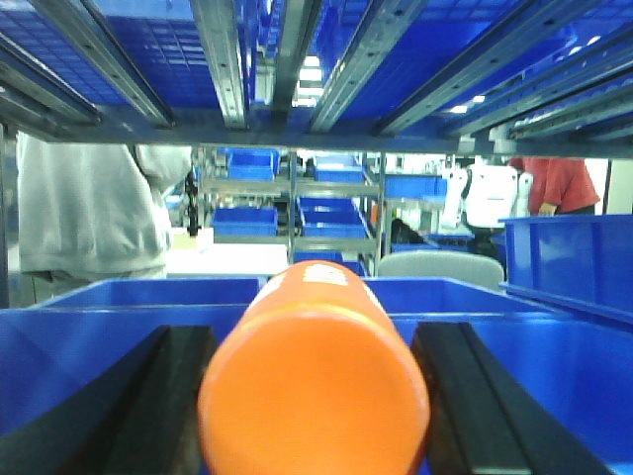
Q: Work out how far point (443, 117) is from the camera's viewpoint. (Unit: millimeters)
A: 1007 millimeters
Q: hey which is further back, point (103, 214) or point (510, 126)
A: point (103, 214)
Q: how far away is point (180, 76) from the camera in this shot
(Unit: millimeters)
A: 738 millimeters
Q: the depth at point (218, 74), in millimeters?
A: 606 millimeters
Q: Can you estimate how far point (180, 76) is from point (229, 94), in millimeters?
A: 90 millimeters
